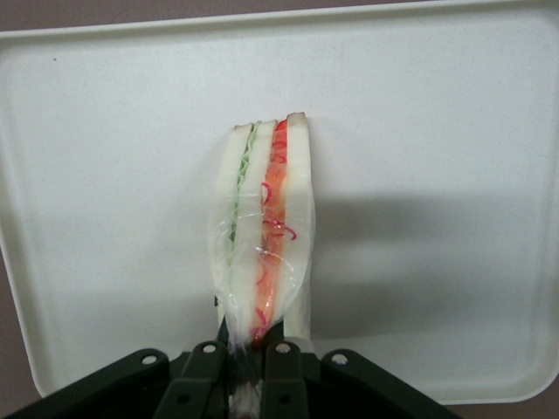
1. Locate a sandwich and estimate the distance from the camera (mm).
(265, 228), 145 millimetres
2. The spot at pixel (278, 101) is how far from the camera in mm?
That's 214 millimetres.
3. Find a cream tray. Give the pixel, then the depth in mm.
(437, 218), 227 millimetres
